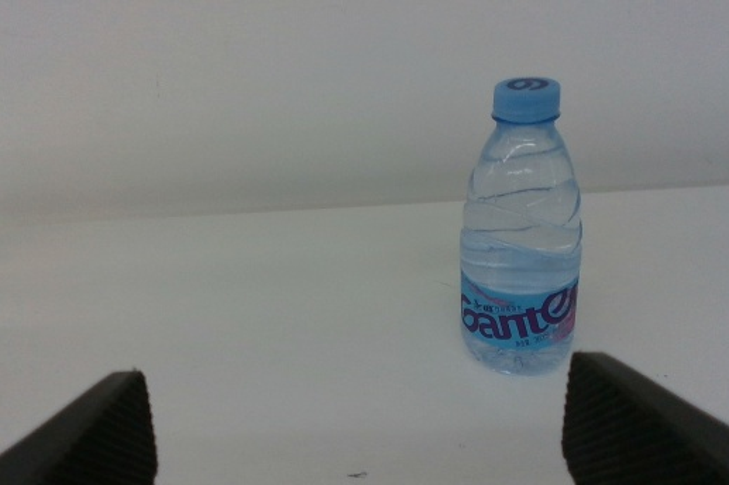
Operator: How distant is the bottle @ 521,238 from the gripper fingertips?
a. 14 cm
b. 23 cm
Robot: b.
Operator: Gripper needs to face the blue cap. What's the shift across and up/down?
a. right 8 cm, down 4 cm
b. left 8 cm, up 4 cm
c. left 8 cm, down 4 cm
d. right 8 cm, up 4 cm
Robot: d.
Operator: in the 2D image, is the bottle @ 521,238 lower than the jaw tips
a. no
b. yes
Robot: a.
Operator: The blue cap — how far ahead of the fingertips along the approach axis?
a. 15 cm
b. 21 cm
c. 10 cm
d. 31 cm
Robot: b.
